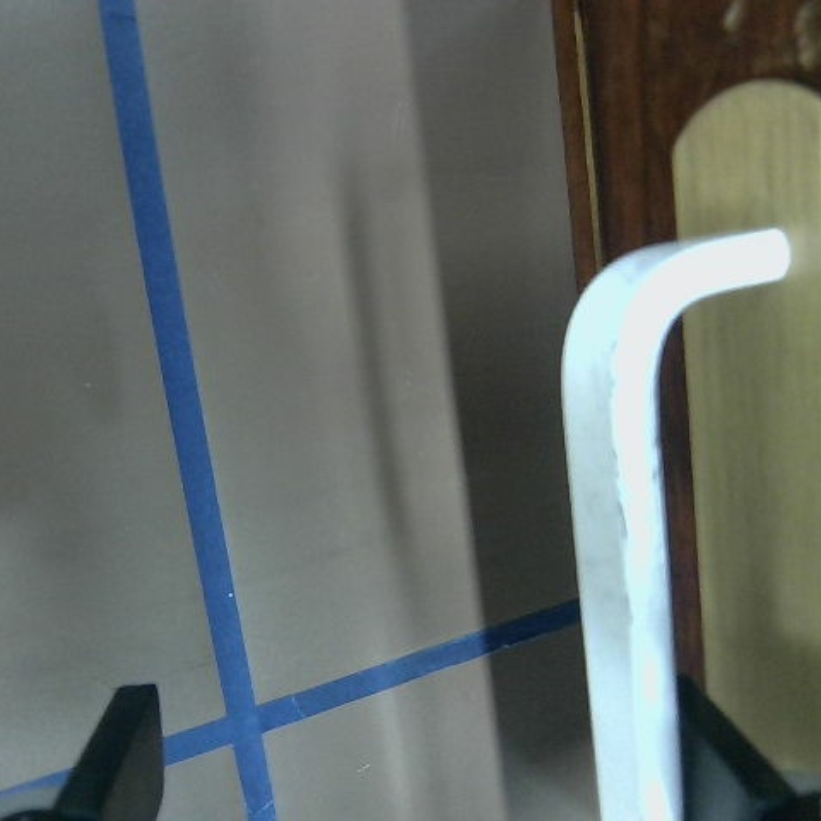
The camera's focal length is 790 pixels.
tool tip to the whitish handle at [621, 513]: 6.3 centimetres
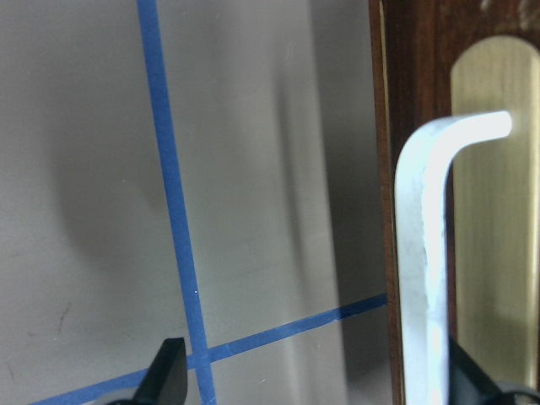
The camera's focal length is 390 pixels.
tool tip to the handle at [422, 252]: 6.7 centimetres
